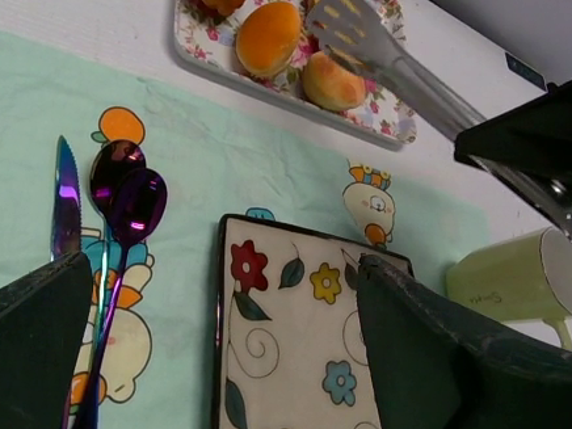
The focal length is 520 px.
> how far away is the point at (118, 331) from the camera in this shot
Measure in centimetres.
33.1cm
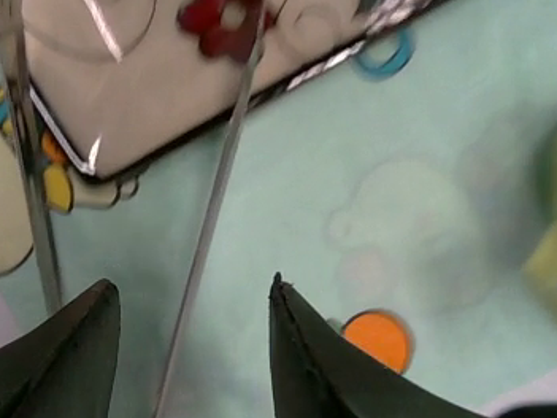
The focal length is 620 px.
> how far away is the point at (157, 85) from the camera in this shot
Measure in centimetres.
23.6cm
